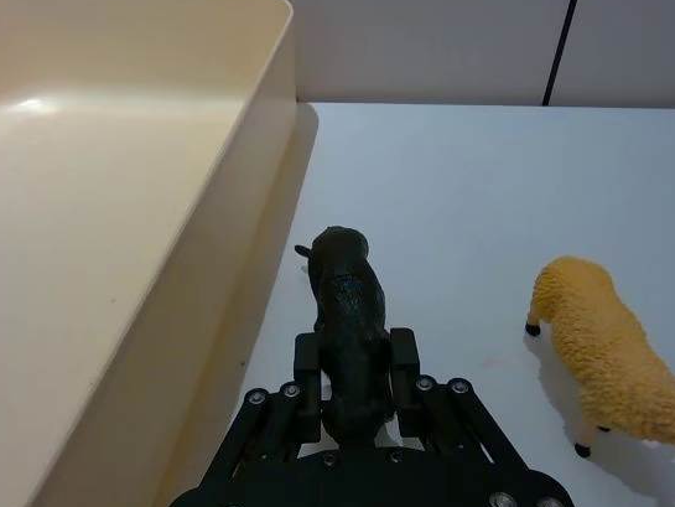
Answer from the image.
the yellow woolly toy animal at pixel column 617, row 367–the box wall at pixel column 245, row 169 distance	15.5 cm
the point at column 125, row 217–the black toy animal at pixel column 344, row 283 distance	16.2 cm
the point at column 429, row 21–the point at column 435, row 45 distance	1.7 cm
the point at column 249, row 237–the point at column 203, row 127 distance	13.2 cm
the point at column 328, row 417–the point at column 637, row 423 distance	9.1 cm
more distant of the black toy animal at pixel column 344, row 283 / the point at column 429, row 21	the point at column 429, row 21
